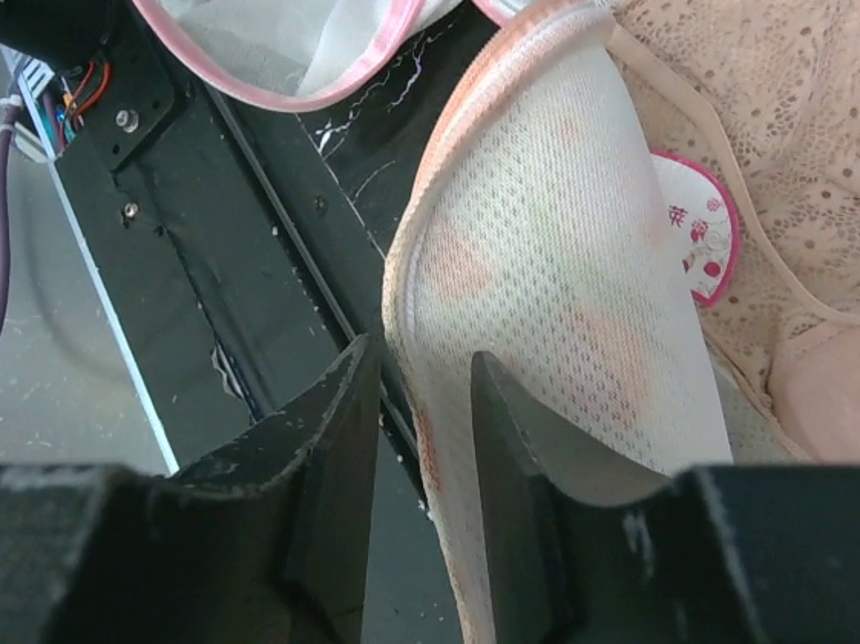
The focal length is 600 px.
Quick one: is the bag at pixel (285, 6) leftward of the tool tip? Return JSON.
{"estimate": true}
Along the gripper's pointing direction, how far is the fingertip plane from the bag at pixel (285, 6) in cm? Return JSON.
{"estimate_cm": 19.1}
